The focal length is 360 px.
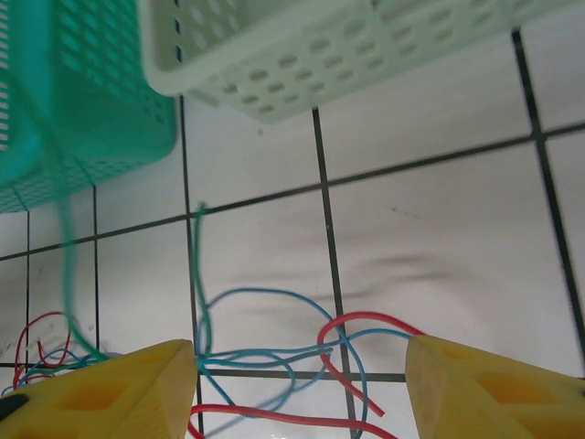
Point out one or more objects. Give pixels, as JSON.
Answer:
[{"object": "red cable", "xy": [366, 315]}]

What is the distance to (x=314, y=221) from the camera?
0.650 ft

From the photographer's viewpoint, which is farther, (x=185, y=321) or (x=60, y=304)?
(x=60, y=304)

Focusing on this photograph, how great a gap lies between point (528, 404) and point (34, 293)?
14.89 inches

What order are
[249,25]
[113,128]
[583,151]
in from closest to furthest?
[583,151], [113,128], [249,25]

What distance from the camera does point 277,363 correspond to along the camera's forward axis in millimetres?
201

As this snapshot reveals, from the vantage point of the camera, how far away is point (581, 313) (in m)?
0.140

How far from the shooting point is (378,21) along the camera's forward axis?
133 millimetres

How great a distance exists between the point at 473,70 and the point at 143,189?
0.222 m

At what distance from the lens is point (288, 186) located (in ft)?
0.682

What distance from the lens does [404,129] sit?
7.07 inches

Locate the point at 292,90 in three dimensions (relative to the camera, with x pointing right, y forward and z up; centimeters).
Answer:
(0.0, 17.5, 6.5)

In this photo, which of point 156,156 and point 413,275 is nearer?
point 413,275

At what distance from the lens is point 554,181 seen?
5.85 inches

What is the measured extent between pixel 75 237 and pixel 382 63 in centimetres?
27.4

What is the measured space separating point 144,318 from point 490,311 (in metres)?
0.215

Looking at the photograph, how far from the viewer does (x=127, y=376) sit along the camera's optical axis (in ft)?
0.231

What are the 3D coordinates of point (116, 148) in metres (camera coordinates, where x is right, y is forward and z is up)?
(-0.101, 0.206, 0.043)
